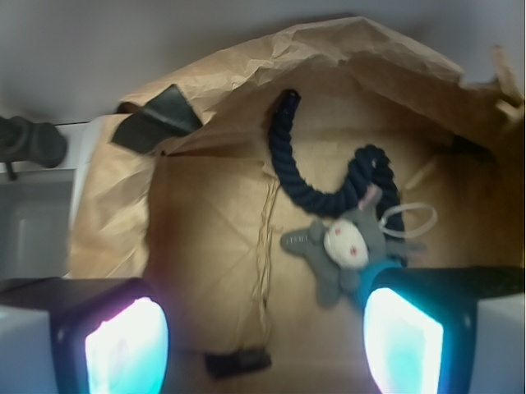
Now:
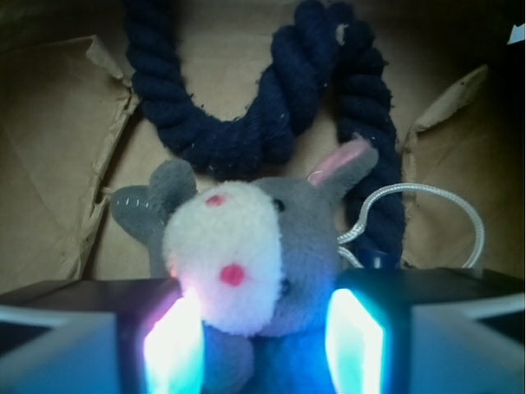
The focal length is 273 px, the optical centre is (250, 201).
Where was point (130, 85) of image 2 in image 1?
[276, 177]
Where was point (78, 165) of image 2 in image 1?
[253, 214]
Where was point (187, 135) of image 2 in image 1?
[308, 199]
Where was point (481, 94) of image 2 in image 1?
[437, 163]
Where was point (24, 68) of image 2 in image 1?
[210, 166]
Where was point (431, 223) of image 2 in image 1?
[415, 226]
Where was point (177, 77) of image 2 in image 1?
[297, 171]
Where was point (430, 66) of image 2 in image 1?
[412, 150]
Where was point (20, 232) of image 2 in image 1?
[228, 248]
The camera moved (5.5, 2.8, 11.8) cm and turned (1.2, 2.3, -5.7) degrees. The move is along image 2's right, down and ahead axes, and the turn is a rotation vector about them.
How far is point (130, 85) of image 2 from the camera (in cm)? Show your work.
Match in image 1: (276, 177)
Lens distortion: small
With the camera's turn undone = (276, 177) rotated by (-1.2, -2.3, 5.7) degrees = (267, 185)
Disparity in x = 267 − 130 = 137 px
Pixels from centre = 267 − 250 = 17 px
Depth = (focal length × move right − pixels from centre × move ahead) ÷ disparity = (273 × 5.5 − 17 × 11.8) ÷ 137 = (1501.5 − 200.6) ÷ 137 = 1300.9 ÷ 137 = 9.5 cm
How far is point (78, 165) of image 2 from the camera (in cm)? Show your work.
Match in image 1: (253, 214)
Lens distortion: too large to triangulate
Estimated depth ≈ 9.6 cm
